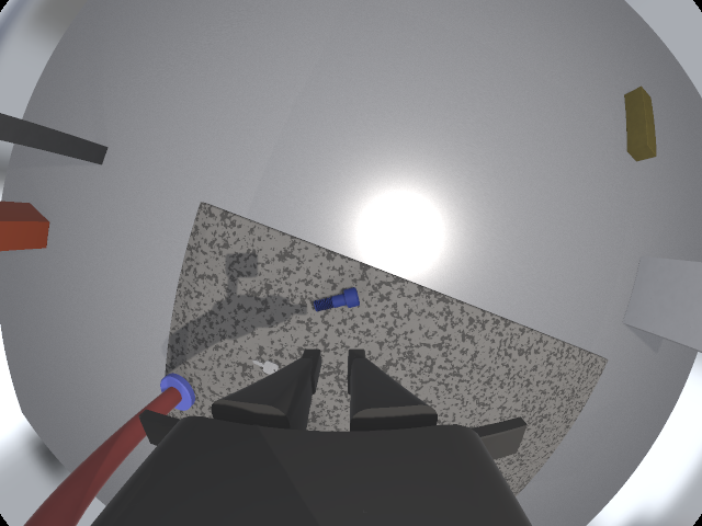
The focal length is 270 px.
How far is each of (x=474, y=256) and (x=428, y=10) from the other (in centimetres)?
141.0

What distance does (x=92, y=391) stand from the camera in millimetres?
1258

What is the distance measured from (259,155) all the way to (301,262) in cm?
87.3

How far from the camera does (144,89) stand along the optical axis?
107.0 centimetres

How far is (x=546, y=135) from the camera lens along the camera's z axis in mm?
1035

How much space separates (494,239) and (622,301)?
3.823ft

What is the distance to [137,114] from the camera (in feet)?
3.558

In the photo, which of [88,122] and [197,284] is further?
[88,122]

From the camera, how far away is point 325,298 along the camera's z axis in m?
0.429

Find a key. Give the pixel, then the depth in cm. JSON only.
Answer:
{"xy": [268, 366], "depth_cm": 45.7}

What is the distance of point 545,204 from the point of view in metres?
1.067

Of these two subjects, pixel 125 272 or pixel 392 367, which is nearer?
pixel 392 367

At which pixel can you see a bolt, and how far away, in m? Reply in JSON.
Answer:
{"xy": [339, 300], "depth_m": 0.421}

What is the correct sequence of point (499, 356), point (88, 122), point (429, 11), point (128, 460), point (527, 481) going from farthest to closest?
point (128, 460)
point (88, 122)
point (429, 11)
point (527, 481)
point (499, 356)

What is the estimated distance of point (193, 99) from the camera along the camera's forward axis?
1.073 meters

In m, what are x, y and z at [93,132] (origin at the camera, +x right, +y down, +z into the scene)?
(-1.805, -0.920, 1.098)

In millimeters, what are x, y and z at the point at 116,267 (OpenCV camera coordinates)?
(-1379, 29, 1159)

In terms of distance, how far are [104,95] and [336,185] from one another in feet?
6.343

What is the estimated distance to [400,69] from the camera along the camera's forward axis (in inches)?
40.88
